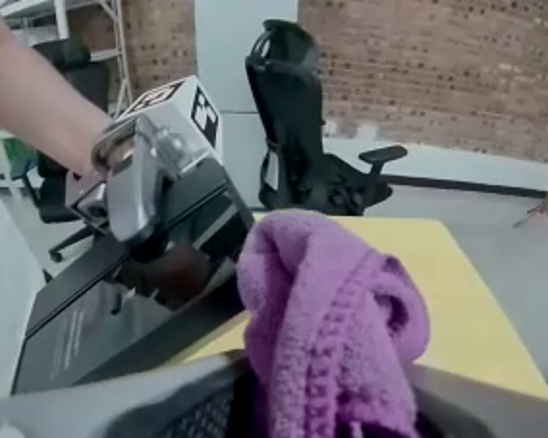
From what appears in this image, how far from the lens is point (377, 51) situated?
5.558ft

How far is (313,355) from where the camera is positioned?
70 mm

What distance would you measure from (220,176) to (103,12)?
238.5 centimetres

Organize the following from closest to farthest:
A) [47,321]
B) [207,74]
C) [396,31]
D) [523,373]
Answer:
[47,321] < [523,373] < [207,74] < [396,31]

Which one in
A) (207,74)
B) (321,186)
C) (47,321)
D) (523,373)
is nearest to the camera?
(47,321)

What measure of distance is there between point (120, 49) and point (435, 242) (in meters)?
2.243

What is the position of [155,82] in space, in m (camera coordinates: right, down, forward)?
(-0.887, -0.999, 1.986)

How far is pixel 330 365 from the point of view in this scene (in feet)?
0.227

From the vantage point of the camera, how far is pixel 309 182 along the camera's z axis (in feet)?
3.654

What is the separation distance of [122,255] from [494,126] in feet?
8.335

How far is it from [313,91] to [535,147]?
228.6 cm

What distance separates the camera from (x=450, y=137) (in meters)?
1.947

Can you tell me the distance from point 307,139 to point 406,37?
1.348 metres

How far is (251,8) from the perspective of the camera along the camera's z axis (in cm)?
118.4

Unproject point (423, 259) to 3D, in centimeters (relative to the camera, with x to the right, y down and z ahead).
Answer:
(29.2, 8.1, 52.7)

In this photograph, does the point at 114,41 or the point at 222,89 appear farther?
the point at 114,41

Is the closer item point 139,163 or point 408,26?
point 139,163

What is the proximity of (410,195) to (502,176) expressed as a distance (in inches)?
36.11

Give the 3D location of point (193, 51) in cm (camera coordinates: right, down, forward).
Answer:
(-56.9, -114.9, 183.8)

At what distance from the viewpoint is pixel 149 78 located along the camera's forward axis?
197.1cm

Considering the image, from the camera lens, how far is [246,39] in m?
1.268

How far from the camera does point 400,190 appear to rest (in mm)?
2095

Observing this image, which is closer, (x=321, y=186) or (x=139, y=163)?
(x=139, y=163)
